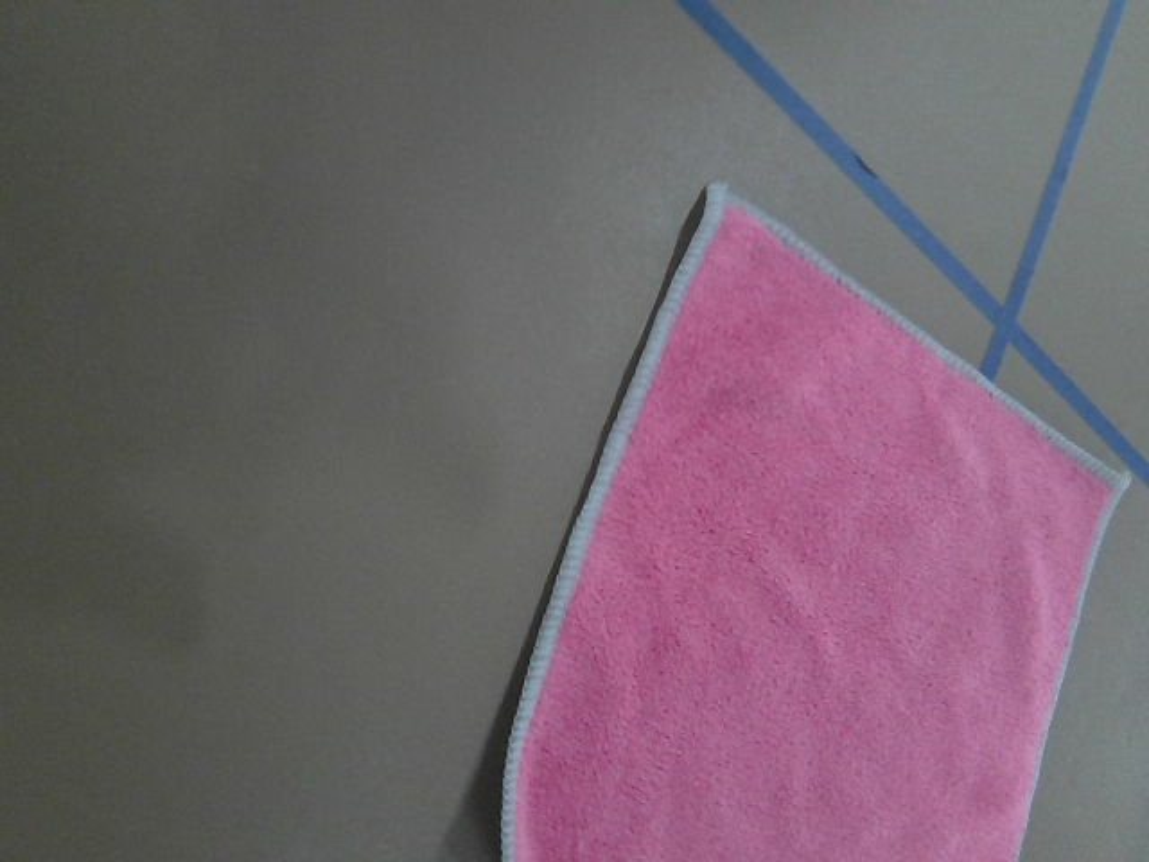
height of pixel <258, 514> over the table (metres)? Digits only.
0.000
